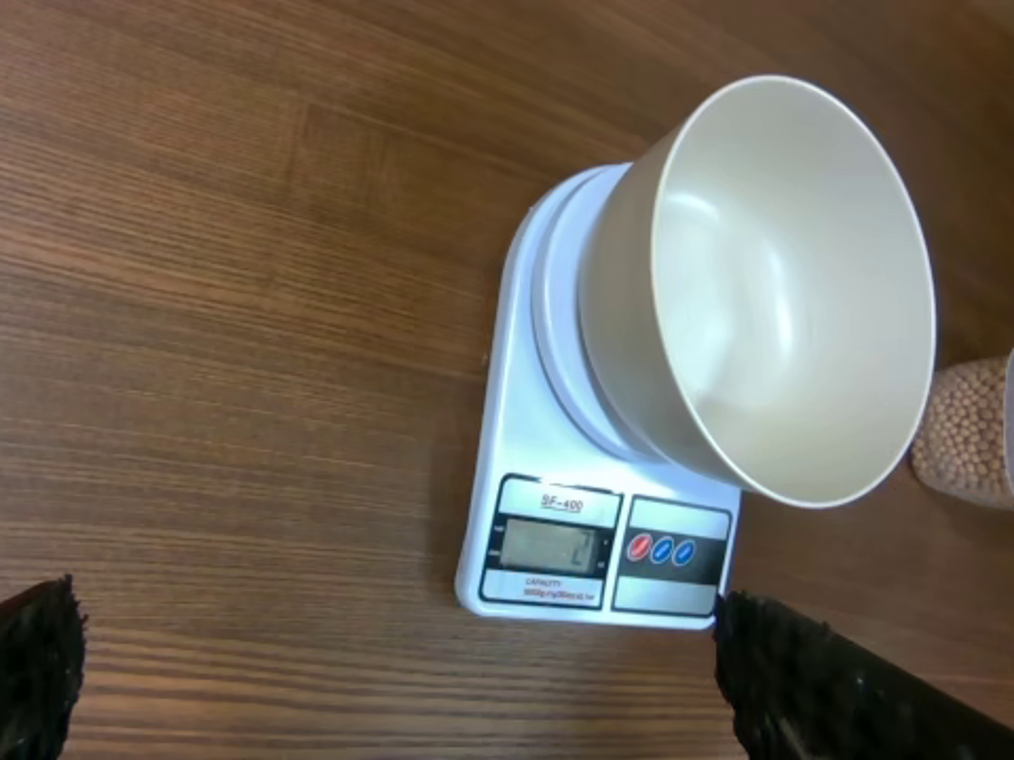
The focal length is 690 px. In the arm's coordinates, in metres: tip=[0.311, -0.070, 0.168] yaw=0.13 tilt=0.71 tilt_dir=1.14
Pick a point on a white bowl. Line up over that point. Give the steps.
White bowl: pixel (795, 277)
Where the gripper would land: (215, 525)
Error right in the image ≈ 0.258 m
Error up in the image ≈ 0.115 m
Image right, in the arm's axes = (cos(yaw), sin(yaw)) = (cos(0.13), sin(0.13)) = (0.992, 0.130)
Image up, in the arm's axes = (-sin(yaw), cos(yaw)) = (-0.130, 0.992)
Move = error right × image right + error up × image up = 0.258 × (0.992, 0.130) + 0.115 × (-0.130, 0.992) = (0.241, 0.148) m
New position = tip + move = (0.311, -0.070) + (0.241, 0.148) = (0.552, 0.078) m
Distance to move = √(0.241² + 0.148²) = 0.283 m
Already lined up (within 0.02 m)? 0.283 ≥ 0.02, so no
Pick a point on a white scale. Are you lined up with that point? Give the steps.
White scale: pixel (594, 547)
Where the gripper would land: (215, 525)
Error right in the image ≈ 0.166 m
Error up in the image ≈ -0.014 m
Image right, in the arm's axes = (cos(yaw), sin(yaw)) = (cos(0.13), sin(0.13)) = (0.992, 0.130)
Image up, in the arm's axes = (-sin(yaw), cos(yaw)) = (-0.130, 0.992)
Move = error right × image right + error up × image up = 0.166 × (0.992, 0.130) + (-0.014) × (-0.130, 0.992) = (0.166, 0.008) m
New position = tip + move = (0.311, -0.070) + (0.166, 0.008) = (0.477, -0.062) m
Distance to move = √(0.166² + 0.008²) = 0.166 m
Lined up (within 0.02 m)? 0.166 ≥ 0.02, so no
